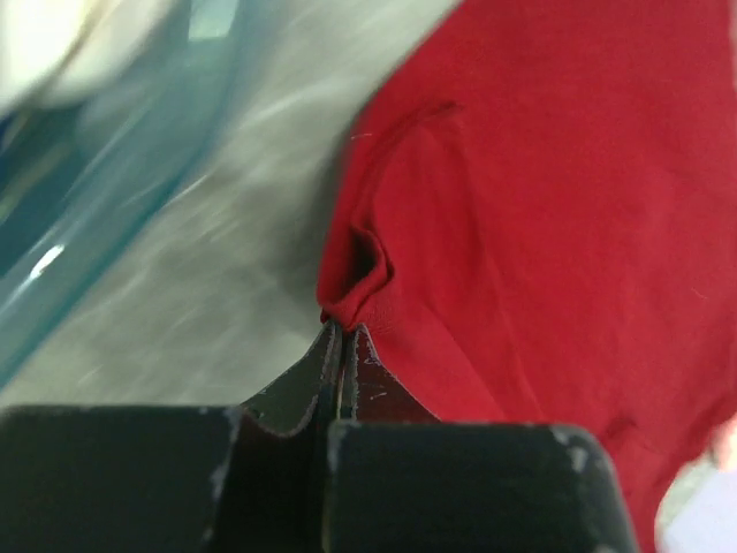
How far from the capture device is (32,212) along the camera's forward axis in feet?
0.490

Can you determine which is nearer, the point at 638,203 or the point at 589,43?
the point at 589,43

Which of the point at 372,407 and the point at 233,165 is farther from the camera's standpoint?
the point at 233,165

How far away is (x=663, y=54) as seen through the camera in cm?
25.0

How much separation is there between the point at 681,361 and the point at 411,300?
0.261 meters

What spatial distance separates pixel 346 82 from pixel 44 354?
16.1cm

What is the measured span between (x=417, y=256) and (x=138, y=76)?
0.424 ft

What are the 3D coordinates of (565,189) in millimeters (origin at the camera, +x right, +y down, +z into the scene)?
(109, -49, 246)

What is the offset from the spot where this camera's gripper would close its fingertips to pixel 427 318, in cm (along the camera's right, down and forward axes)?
(3.6, 0.1, 7.1)

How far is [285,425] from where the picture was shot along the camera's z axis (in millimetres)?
69

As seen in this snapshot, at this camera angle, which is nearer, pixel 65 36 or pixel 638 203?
pixel 65 36

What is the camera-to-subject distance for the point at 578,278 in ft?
0.881

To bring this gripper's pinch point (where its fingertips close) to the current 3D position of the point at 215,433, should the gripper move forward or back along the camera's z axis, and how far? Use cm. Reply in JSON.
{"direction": "back", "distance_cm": 11.5}

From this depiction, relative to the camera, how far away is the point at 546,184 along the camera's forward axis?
0.789 ft

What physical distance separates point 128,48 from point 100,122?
0.026m

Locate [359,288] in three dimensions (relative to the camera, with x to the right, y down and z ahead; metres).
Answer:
(-0.003, 0.004, 0.187)

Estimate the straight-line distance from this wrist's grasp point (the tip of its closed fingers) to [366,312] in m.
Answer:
0.044

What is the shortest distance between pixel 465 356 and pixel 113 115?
19.2cm

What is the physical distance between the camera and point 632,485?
365 millimetres

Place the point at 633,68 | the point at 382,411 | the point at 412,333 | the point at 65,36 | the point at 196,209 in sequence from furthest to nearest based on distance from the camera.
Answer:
the point at 633,68
the point at 412,333
the point at 196,209
the point at 65,36
the point at 382,411

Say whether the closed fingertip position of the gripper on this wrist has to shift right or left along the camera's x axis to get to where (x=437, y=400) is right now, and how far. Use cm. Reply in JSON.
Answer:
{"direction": "right", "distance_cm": 4.2}

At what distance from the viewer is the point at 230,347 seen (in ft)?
0.684

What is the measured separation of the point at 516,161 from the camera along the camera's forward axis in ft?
0.756

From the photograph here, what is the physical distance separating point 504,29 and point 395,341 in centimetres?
15.5

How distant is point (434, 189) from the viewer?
211 millimetres

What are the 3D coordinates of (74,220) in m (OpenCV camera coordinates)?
(-0.102, -0.021, 0.156)

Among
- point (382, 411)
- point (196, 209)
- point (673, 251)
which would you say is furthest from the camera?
point (673, 251)
